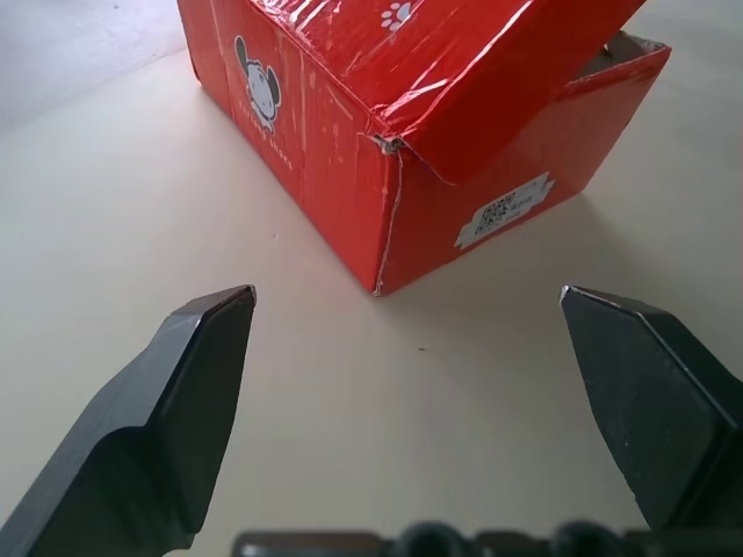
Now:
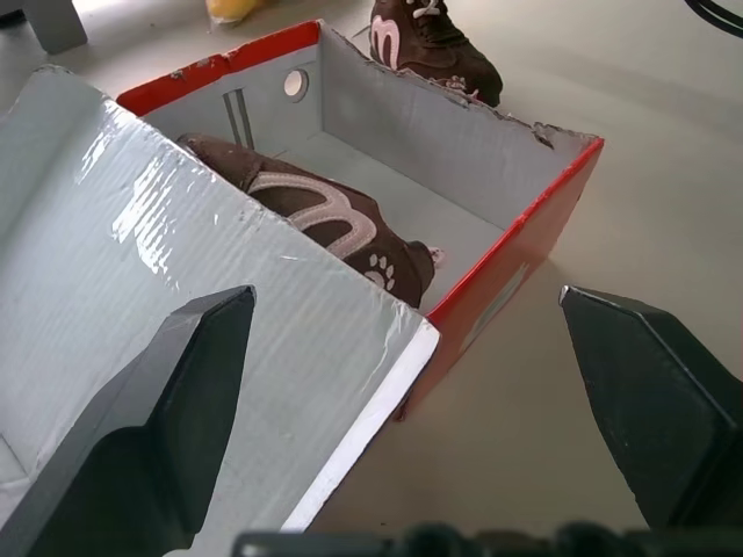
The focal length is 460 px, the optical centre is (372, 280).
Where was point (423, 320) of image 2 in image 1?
moved
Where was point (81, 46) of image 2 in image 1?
out of view
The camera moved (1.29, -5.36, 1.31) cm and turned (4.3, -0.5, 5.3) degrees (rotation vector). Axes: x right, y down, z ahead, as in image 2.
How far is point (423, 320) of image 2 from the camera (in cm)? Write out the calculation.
In image 1: it moved, so can't triangulate
Estimated depth ≈ 11.1 cm
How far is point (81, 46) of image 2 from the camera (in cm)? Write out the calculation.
In image 1: out of view, so can't triangulate
Estimated depth ≈ 35.5 cm
